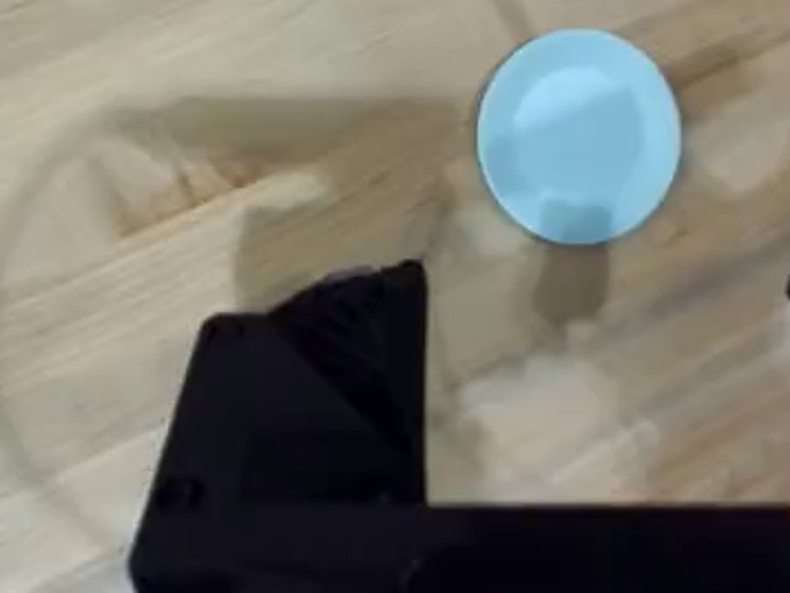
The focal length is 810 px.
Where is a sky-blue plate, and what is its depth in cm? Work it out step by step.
Pixel: (580, 133)
Opposite edges: (578, 29), (578, 244)
Apparent span = 244 − 29 = 215 px
Actual span ≈ 11.4 cm
Depth = focal length × actual span ÷ apparent span = 810 × 11.4 ÷ 215 = 42.9 cm
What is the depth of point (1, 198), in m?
0.381
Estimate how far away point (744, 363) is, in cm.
46.2
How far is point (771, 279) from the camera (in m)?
0.463
